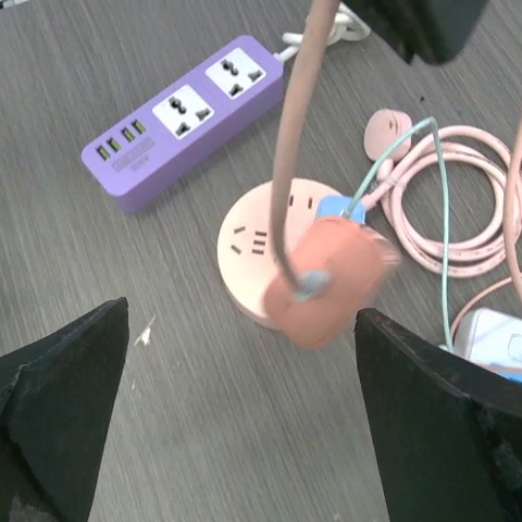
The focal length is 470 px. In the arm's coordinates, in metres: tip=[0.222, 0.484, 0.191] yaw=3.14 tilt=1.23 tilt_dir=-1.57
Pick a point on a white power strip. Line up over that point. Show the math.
White power strip: pixel (498, 339)
Spot straight below the gripper: (250, 376)
Offset right in the picture ≈ 0.152 m
Offset up in the picture ≈ 0.018 m
Picture right, in the arm's axes = (cos(yaw), sin(yaw)) = (cos(3.14), sin(3.14)) = (-1.000, 0.002)
Picture up, in the arm's axes = (-sin(yaw), cos(yaw)) = (-0.002, -1.000)
Move = offset right × picture right + offset up × picture up = 0.152 × (-1.000, 0.002) + 0.018 × (-0.002, -1.000) = (-0.152, -0.018) m
Target = tip + move = (0.222, 0.484) + (-0.152, -0.018) = (0.070, 0.466) m
Length of the move = √((-0.152)² + (-0.018)²) = 0.153 m
Already lined up (within 0.02 m)? 0.153 ≥ 0.02, so no
